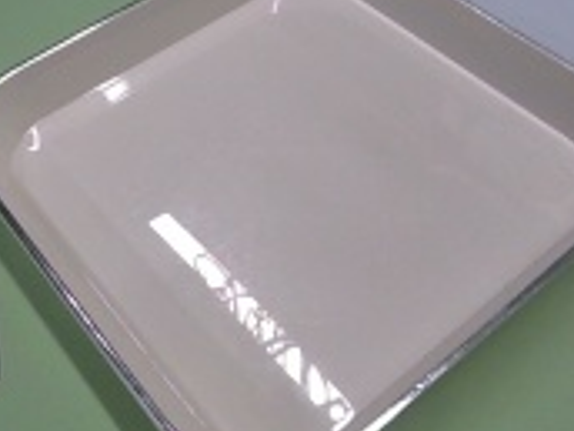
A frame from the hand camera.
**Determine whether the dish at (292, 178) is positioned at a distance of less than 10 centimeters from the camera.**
nope

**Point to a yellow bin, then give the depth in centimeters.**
I can't answer that: there isn't a yellow bin in the photo.

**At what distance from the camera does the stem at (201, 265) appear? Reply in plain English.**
I don't see a stem.

